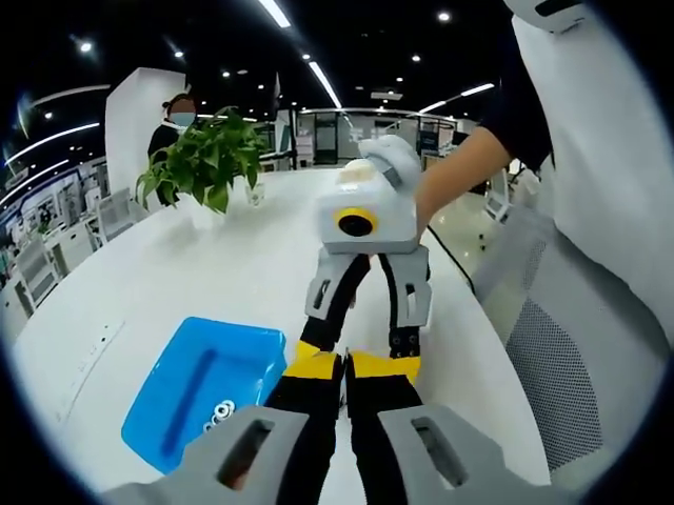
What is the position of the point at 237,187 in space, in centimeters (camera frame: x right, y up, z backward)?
(-59.1, 37.2, -112.4)

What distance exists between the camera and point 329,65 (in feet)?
10.600

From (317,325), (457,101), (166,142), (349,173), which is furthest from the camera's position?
(457,101)

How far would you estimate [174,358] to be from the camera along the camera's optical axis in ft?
0.517

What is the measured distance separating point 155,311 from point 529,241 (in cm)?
59.4

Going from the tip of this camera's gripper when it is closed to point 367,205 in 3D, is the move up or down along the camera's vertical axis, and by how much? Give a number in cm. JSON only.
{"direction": "up", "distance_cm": 8.8}

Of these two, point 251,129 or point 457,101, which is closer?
point 251,129

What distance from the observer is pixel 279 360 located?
17.8cm

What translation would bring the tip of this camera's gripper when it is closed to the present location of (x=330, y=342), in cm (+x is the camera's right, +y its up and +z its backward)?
(-1.2, -1.0, -4.6)

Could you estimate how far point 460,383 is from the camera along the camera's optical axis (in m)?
0.178

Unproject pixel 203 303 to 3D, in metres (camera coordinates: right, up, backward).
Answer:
(-0.214, -0.078, -0.292)

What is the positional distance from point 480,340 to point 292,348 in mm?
232

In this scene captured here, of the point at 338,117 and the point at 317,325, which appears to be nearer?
the point at 317,325

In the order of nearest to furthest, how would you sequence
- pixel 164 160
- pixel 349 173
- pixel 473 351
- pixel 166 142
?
pixel 349 173
pixel 473 351
pixel 164 160
pixel 166 142

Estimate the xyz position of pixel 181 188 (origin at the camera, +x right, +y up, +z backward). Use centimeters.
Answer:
(-37.9, 15.3, -41.0)

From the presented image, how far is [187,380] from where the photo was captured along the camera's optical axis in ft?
0.545

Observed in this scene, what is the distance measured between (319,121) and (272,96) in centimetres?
402.7

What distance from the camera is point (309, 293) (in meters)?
0.186

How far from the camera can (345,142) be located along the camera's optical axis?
5169 millimetres

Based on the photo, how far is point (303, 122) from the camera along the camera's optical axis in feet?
16.397

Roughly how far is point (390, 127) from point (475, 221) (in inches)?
138.24

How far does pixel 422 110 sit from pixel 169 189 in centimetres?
649.1

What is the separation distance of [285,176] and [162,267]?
1172mm

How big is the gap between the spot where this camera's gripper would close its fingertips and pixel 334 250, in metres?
0.091

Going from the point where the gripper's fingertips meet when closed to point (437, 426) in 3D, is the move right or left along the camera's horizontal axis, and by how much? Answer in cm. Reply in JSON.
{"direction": "right", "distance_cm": 2.3}

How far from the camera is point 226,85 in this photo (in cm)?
309.2
